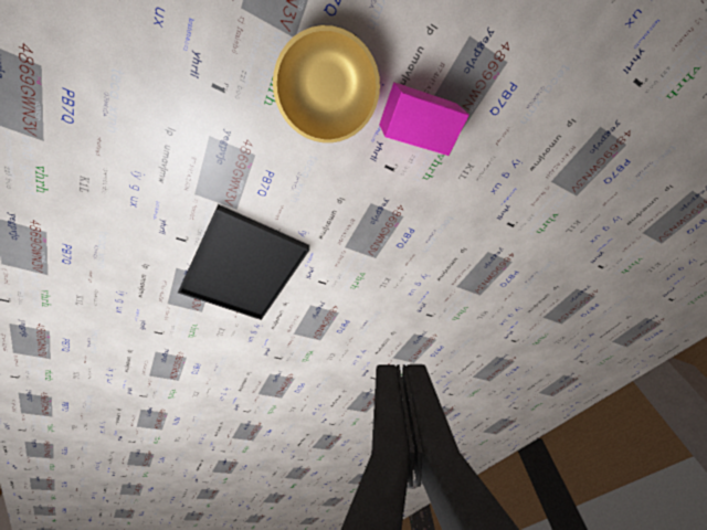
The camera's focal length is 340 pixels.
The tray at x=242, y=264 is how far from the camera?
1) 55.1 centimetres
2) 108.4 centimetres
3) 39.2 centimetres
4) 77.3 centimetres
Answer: 3) 39.2 centimetres
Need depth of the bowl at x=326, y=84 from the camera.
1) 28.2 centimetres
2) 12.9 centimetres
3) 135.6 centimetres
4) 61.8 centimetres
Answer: 1) 28.2 centimetres
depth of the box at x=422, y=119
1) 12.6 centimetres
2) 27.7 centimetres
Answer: 2) 27.7 centimetres
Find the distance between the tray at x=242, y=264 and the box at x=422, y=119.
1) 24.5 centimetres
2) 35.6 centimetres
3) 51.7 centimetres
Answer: 1) 24.5 centimetres
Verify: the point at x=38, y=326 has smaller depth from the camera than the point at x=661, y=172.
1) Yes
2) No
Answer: 2) No
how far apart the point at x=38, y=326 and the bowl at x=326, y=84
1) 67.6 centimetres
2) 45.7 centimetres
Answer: 2) 45.7 centimetres
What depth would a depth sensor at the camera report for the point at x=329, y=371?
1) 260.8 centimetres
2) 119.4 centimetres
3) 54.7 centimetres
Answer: 3) 54.7 centimetres
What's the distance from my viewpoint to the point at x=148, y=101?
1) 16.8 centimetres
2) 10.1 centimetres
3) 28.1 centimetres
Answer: 3) 28.1 centimetres
